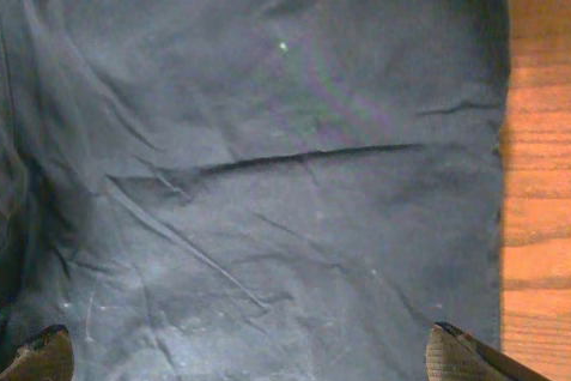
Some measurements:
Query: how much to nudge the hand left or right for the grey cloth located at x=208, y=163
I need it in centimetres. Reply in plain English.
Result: Roughly 2.3 centimeters left.
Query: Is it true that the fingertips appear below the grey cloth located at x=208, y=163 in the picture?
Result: Yes.
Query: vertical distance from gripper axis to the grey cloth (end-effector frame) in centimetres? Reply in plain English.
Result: A correction of 0.4 centimeters up.
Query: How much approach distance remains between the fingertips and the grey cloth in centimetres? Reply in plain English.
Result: 14.7 centimeters or so.
